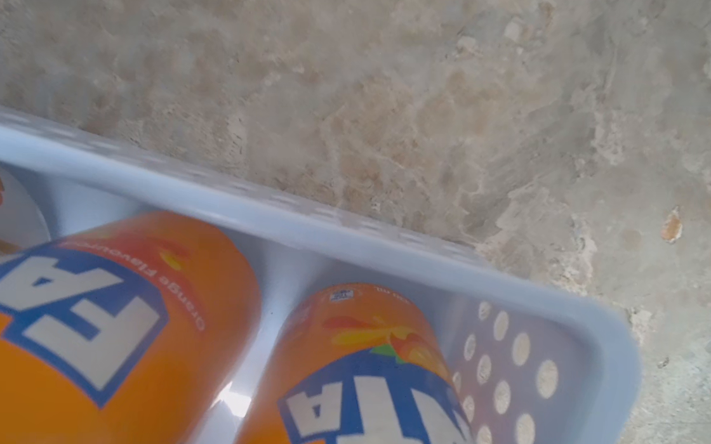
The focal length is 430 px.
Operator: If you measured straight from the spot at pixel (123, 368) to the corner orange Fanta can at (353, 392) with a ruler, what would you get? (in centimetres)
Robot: Estimated: 4.5 cm.
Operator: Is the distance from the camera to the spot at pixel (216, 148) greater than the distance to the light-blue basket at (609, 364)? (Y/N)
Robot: Y
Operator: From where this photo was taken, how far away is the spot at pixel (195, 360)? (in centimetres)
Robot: Estimated at 10.4 cm.
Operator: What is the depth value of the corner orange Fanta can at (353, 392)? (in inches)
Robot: I'd estimate 3.4 in.
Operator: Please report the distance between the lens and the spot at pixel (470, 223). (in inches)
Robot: About 6.6 in from the camera.
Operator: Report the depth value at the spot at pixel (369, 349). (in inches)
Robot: That's 4.2 in.
